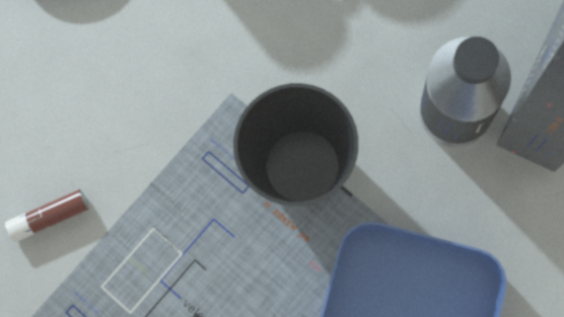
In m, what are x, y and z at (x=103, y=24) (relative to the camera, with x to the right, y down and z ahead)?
(-0.151, -0.113, 0.877)

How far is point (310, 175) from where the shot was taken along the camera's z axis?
2.739 feet

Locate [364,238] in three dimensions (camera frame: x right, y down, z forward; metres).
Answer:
(0.066, 0.064, 0.823)

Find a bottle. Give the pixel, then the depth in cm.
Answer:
(464, 90), 70.9 cm

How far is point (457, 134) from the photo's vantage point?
786 mm

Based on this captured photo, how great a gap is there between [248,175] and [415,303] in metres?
0.174

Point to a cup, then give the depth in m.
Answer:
(295, 144), 0.841 m

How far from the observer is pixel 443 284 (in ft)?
2.664

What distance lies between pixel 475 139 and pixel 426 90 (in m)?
0.086

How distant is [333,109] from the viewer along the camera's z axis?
2.526 feet

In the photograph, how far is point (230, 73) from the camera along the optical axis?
86.1 centimetres

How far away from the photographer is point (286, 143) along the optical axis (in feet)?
2.761

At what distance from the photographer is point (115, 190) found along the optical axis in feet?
2.785

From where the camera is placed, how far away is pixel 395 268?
0.817 metres
